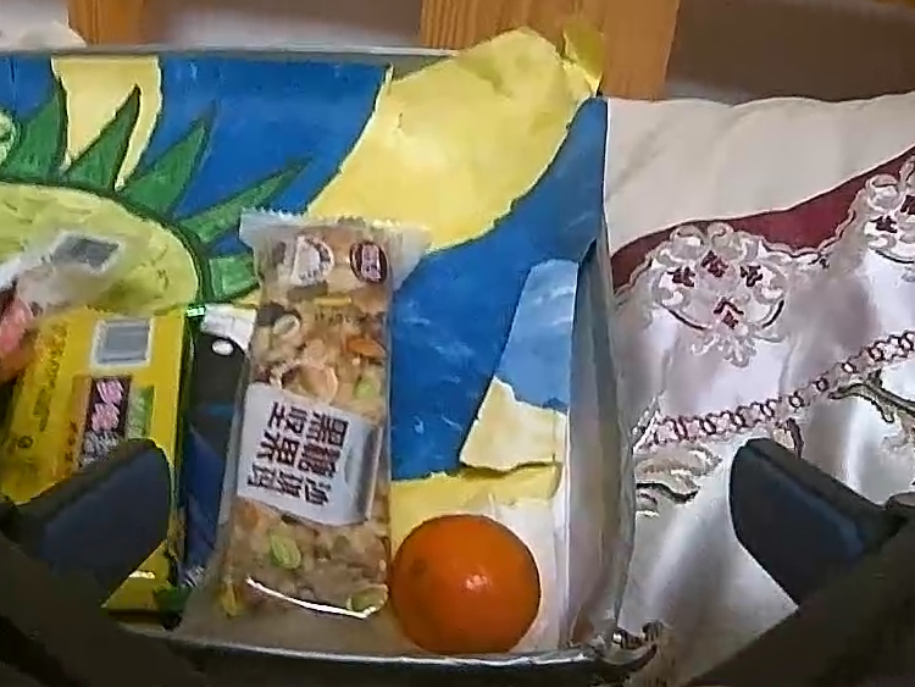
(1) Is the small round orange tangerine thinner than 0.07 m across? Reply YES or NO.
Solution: YES
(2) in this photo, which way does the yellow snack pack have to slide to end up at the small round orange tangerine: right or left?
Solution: Right
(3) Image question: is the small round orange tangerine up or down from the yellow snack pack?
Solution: Down
